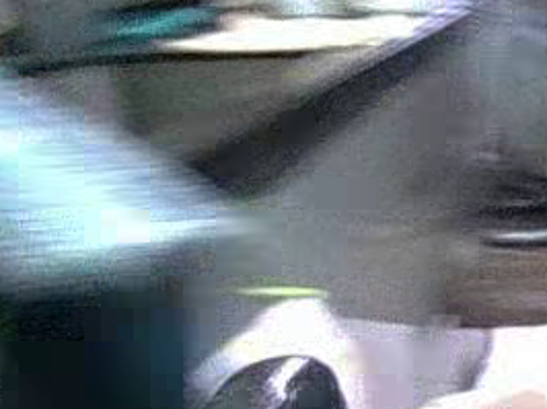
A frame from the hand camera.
The spot at column 402, row 54 lies at roughly 98 cm from the camera.
The spot at column 293, row 377 lies at roughly 9 cm from the camera.
The spot at column 461, row 401 lies at roughly 40 cm from the camera.
The spot at column 159, row 54 lies at roughly 104 cm from the camera.
distance from the spot at column 159, row 54 to the spot at column 293, row 377 is roughly 98 cm
